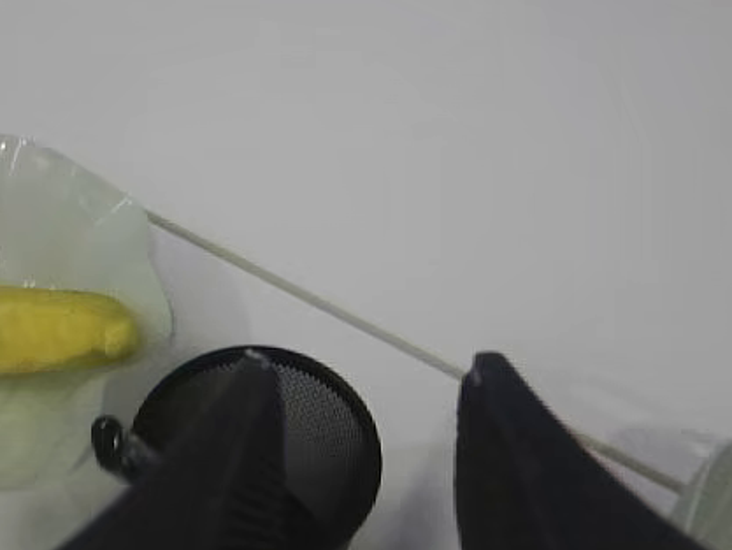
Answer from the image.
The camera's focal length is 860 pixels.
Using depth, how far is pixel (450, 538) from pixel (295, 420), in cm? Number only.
9.8
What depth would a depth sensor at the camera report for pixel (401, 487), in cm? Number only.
40.2
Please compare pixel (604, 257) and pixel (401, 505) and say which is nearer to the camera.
pixel (401, 505)
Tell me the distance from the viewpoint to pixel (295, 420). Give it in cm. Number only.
34.5
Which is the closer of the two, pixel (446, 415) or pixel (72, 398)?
pixel (72, 398)
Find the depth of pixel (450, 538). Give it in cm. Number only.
39.1
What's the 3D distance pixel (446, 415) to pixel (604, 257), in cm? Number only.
16.1
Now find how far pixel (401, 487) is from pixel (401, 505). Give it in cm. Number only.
0.8
